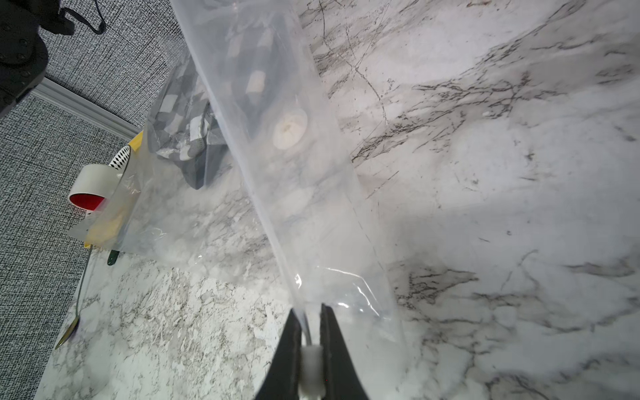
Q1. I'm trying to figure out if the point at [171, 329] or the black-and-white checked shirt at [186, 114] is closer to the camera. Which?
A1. point at [171, 329]

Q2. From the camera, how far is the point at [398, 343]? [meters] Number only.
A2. 0.149

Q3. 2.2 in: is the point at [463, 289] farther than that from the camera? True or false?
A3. True.

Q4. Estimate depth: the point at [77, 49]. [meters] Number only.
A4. 0.581

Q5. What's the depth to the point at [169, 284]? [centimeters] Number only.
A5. 32.6

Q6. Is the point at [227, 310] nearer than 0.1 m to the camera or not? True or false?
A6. False.

